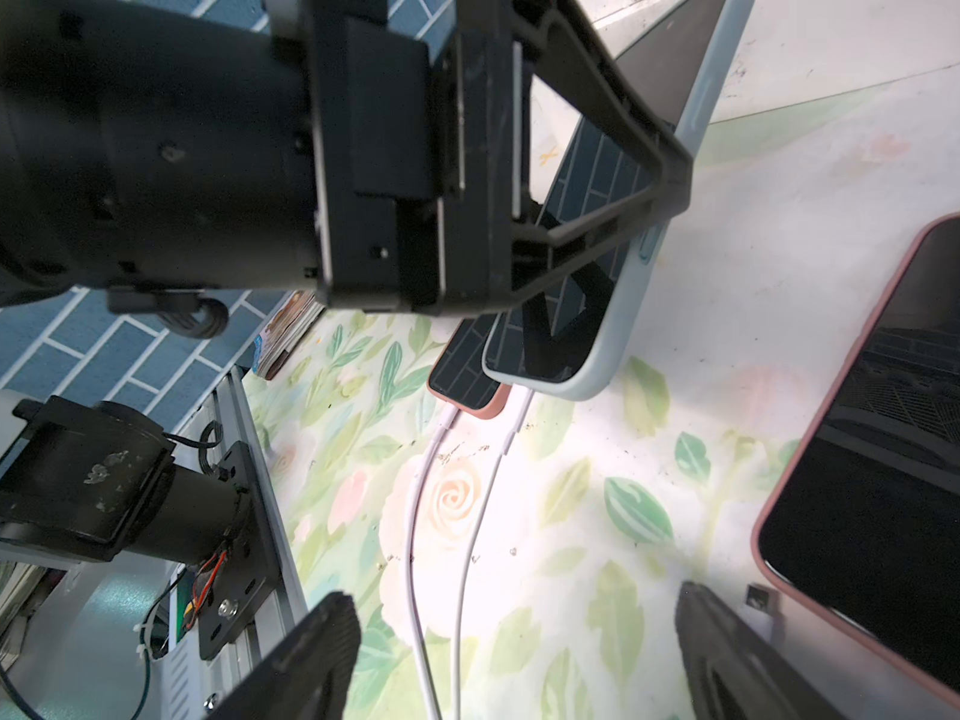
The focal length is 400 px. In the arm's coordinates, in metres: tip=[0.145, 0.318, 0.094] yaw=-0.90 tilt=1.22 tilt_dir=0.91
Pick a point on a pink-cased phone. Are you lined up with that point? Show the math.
Pink-cased phone: pixel (930, 683)
Going straight down, the gripper lands at: (633, 651)
Gap right in the picture ≈ 0.080 m
Gap up in the picture ≈ -0.012 m
Picture right, in the arm's axes = (cos(yaw), sin(yaw)) = (cos(-0.90), sin(-0.90)) = (0.622, -0.783)
Picture up, in the arm's axes = (-sin(yaw), cos(yaw)) = (0.783, 0.622)
Move = gap right · picture right + gap up · picture up = 0.080 · (0.622, -0.783) + (-0.012) · (0.783, 0.622) = (0.040, -0.070) m
Target = tip + move = (0.145, 0.318) + (0.040, -0.070) = (0.185, 0.248) m
Distance to move = √(0.040² + (-0.070)²) = 0.081 m
Lined up (within 0.02 m)? 0.081 ≥ 0.02, so no
